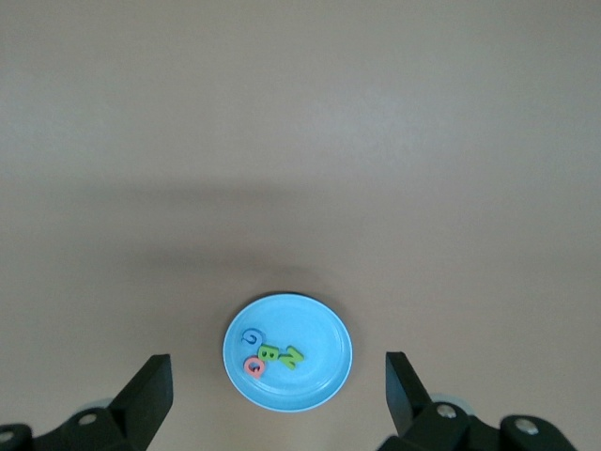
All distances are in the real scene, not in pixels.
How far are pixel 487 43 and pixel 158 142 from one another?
47.5 centimetres

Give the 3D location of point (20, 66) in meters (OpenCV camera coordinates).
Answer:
(-0.393, -0.224, 0.502)

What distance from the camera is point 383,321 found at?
1.854 ft

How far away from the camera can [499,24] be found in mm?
481

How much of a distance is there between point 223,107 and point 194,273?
0.250 meters

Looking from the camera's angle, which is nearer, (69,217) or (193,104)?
(193,104)

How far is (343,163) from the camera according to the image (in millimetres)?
520

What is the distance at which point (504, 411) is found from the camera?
590 millimetres

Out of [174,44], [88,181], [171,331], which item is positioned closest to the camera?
[174,44]

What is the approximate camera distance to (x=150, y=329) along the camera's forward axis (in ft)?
1.886

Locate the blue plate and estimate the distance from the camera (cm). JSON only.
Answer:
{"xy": [324, 377], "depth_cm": 57.5}

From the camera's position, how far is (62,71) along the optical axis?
19.77 inches

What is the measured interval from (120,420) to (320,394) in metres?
0.512

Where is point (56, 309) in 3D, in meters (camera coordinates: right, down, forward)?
(-0.390, 0.131, 0.570)

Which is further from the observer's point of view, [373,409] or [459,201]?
[373,409]

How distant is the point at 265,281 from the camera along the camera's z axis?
55.6 centimetres

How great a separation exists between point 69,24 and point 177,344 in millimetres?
486

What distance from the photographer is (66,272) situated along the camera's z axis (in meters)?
0.558
